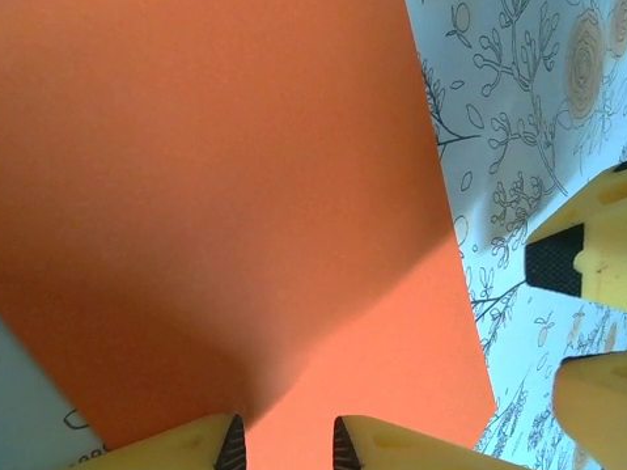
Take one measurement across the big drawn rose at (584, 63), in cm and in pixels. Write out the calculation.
True span ~ 3.8 cm
Endpoints: (578, 118), (590, 9)
Apparent span = sqrt((590 - 578)**2 + (118 - 9)**2) = 110 px
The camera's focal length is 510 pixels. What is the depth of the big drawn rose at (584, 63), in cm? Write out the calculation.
Distance from the camera = focal length * true span / apparent span = 510 * 3.8 / 110 = 17.6 cm
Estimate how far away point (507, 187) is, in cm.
15.8
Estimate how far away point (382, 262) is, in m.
0.118
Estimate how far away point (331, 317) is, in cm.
10.9
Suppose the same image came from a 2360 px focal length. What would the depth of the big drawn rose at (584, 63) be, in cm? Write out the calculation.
Distance from the camera = focal length * true span / apparent span = 2360 * 3.8 / 110 = 81.5 cm
